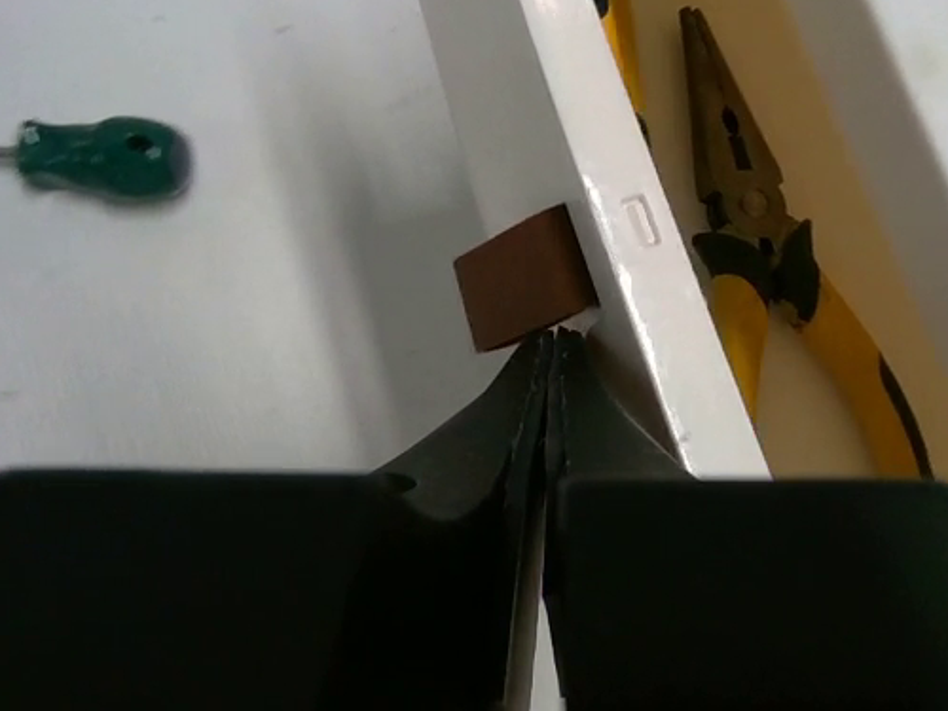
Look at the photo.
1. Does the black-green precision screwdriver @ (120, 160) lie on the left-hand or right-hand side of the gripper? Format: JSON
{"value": "left"}
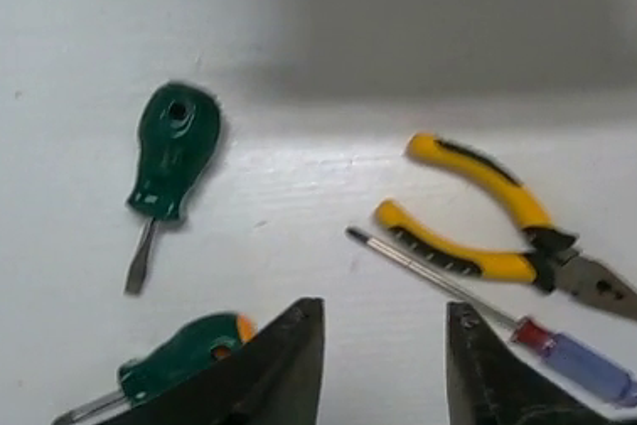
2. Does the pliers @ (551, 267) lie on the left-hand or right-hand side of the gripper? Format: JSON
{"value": "right"}
